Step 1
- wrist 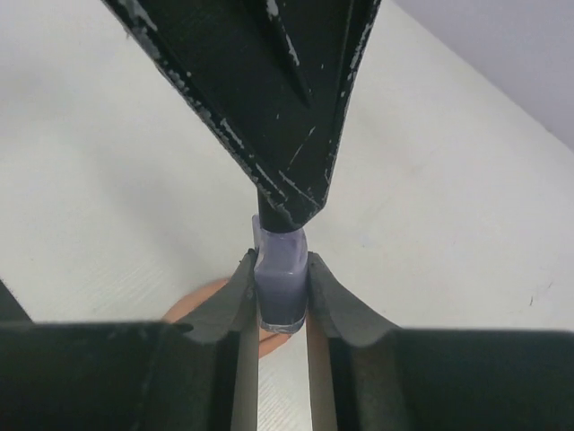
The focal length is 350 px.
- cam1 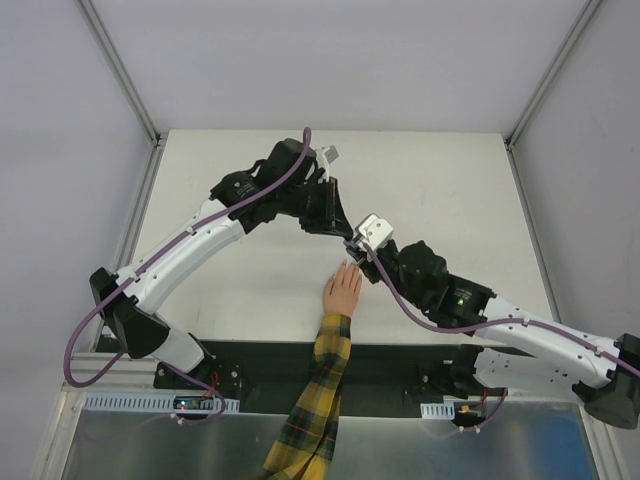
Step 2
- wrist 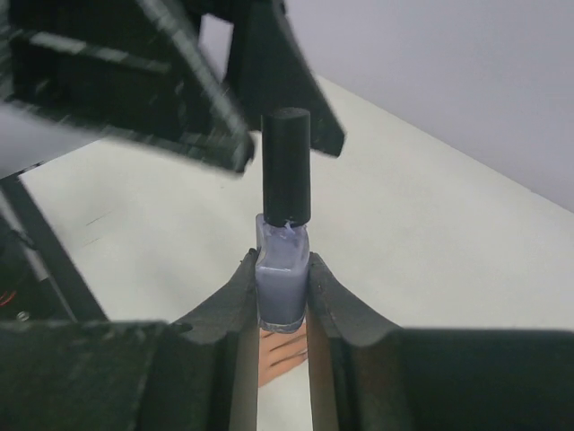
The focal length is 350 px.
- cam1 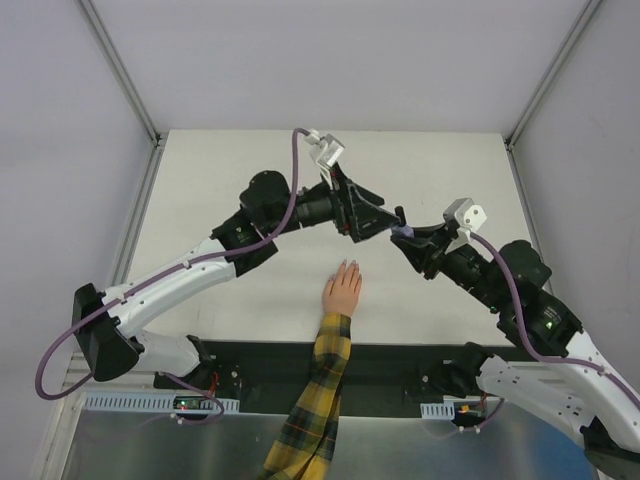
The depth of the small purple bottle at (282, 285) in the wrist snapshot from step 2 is 4.5 in.
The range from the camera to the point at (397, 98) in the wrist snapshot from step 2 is 30.8 in.
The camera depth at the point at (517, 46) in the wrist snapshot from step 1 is 21.0 in.
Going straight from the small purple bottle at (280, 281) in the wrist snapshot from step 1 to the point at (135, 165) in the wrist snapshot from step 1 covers 13.5 in.
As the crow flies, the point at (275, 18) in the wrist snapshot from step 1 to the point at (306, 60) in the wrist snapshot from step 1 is 0.5 in.
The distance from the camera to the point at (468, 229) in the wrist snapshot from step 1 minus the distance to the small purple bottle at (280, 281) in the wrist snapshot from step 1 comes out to 13.5 in.
